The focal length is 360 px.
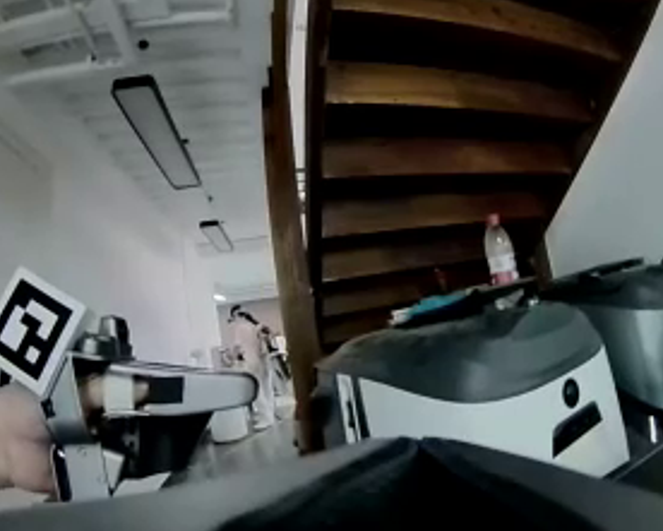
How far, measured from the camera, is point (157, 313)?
3.413 meters

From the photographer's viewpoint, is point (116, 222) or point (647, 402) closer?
point (647, 402)

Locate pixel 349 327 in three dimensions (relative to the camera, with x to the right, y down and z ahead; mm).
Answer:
(100, 370, 2141)

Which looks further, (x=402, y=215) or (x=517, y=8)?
(x=402, y=215)

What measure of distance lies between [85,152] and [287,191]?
1666mm

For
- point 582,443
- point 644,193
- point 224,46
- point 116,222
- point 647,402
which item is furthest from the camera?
point 116,222

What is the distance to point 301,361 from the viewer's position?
5.417ft

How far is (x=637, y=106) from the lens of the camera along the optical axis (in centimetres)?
108.0

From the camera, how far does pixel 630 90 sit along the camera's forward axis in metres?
1.094

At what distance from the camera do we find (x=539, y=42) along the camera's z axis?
1000mm

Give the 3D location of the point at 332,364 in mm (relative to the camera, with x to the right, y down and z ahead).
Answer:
(-1, 236, 861)

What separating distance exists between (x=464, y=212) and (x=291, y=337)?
0.992 meters

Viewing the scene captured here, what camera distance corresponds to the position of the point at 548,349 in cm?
54.3

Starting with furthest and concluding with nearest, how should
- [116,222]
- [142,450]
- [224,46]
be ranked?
[116,222], [224,46], [142,450]

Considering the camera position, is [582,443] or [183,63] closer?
[582,443]

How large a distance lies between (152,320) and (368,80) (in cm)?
299.0

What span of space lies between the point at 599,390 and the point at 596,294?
1.575 ft

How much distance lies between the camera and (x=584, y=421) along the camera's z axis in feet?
1.714

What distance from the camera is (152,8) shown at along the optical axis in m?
1.217

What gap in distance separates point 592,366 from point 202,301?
14.858ft

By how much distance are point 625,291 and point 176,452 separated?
1.115 metres

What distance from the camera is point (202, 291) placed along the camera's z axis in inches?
180.36

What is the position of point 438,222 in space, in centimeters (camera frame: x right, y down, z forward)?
(47.4, -19.6, 156.4)
